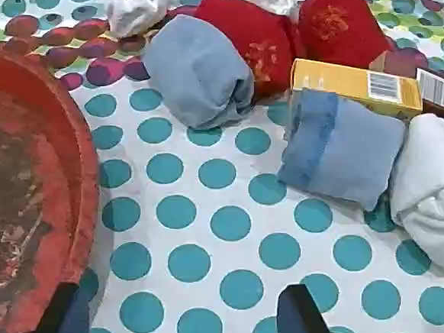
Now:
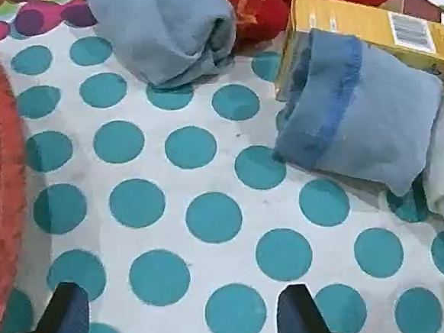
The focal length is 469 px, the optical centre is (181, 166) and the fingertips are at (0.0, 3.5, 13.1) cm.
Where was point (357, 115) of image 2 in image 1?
[333, 152]
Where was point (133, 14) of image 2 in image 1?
[177, 76]
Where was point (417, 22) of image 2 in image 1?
[391, 78]
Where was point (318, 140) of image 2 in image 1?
[307, 170]
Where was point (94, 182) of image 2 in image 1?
[146, 196]
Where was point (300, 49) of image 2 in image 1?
[296, 103]
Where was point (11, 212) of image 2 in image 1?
[88, 214]
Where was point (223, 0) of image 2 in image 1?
[243, 65]
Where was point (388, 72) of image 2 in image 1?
[358, 119]
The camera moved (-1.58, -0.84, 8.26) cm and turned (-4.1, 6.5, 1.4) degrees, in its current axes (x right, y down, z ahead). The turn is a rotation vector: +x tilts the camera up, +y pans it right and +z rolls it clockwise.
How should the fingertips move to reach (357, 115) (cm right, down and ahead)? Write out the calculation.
In image 1: (333, 152)
Lens distortion: large, but it has little effect on this depth
With the camera's turn undone = (333, 152) rotated by (4.1, -6.5, -1.4) degrees = (276, 116)
Parallax in x = 276 − 357 = -81 px
Pixels from centre = 276 − 181 = 95 px
Depth = (focal length × move right − pixels from centre × move ahead) / parallax = (469 × (-1.58) − 95 × 8.26) / (-81) = (-741.02 − 784.7) / (-81) = -1525.72 / (-81) = 18.8 cm
Right of the camera ≈ 7.5 cm
Down from the camera ≈ -2.2 cm
Offset = (right, down, depth) − fingertips = (7.5, -2.2, 18.8) − (0.0, 3.5, 13.1) = (7.5, -5.7, 5.7) cm
If I closed now, would that point be between the fingertips? no
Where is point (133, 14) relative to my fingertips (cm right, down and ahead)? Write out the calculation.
In image 1: (177, 76)
Lens distortion: too large to triangulate
Depth ≈ 22.2 cm
Right of the camera ≈ -2.4 cm
Down from the camera ≈ -7.5 cm
Offset = (right, down, depth) − fingertips = (-2.4, -7.5, 22.2) − (0.0, 3.5, 13.1) = (-2.4, -11.0, 9.1) cm
If I closed now, would that point be between the fingertips? no
